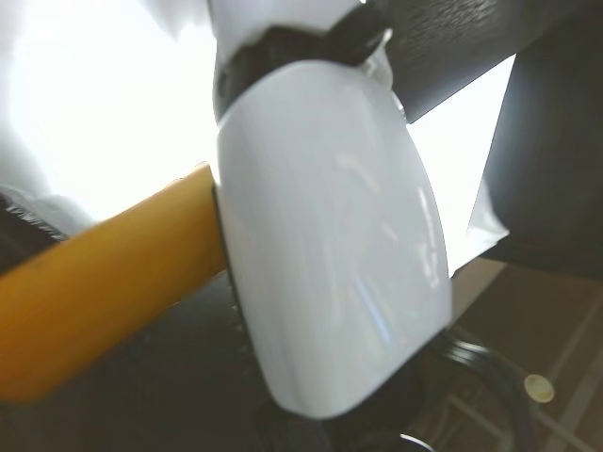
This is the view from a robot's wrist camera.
Query: Which has more distance from the camera: the spot at (529, 330) or the spot at (471, 212)?
a) the spot at (471, 212)
b) the spot at (529, 330)
Result: b) the spot at (529, 330)
Query: Which has more distance from the camera: the spot at (532, 105) or the spot at (549, 335)?
a) the spot at (532, 105)
b) the spot at (549, 335)
Result: b) the spot at (549, 335)
Query: Which has more distance from the camera: the spot at (185, 52) or the spot at (448, 199)?
a) the spot at (448, 199)
b) the spot at (185, 52)
Result: a) the spot at (448, 199)
Query: Measure how far the spot at (448, 199) and the spot at (185, 52) are from each other.
a) 490 millimeters
b) 225 millimeters
c) 103 millimeters
Result: a) 490 millimeters
